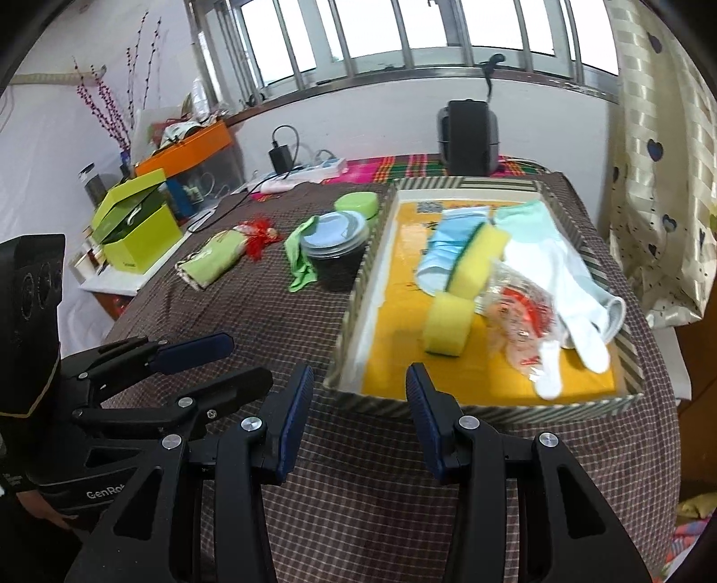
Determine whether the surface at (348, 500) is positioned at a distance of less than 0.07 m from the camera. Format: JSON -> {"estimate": false}
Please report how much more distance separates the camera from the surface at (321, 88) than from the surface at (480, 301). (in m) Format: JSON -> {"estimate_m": 0.330}
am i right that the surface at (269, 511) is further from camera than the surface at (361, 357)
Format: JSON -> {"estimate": false}
